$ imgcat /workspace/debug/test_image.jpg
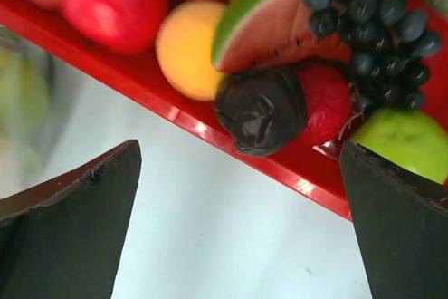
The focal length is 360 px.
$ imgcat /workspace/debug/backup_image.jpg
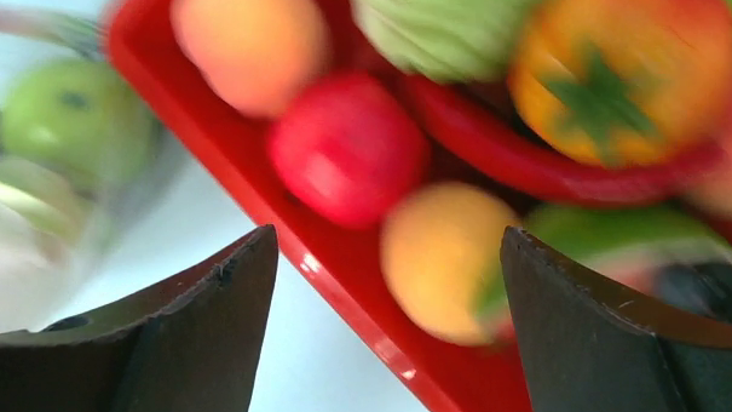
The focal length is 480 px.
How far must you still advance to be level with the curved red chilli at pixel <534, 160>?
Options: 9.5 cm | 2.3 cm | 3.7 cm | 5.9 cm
5.9 cm
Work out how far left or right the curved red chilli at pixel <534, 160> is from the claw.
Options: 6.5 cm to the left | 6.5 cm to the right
6.5 cm to the right
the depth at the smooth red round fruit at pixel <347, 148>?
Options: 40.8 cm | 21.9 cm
21.9 cm
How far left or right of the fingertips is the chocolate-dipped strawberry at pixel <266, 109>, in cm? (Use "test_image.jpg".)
1.5 cm to the right
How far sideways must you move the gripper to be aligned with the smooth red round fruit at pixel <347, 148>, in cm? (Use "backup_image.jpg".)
1.9 cm to the left
